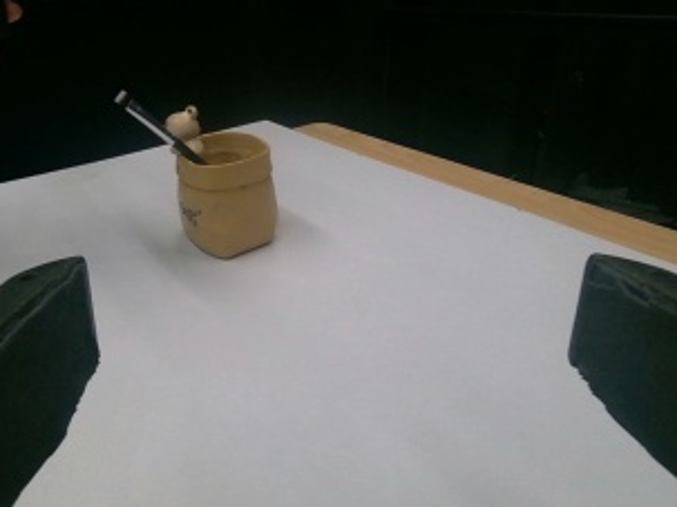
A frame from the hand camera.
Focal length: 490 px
1. The pot seen at [226, 195] never gets reached by a sideways scan starting at the image centre if the scan goes which way, right or left?
Right
2. Would shoving the pot seen at [226, 195] rightward bring it closer to the middle of the picture?
Yes
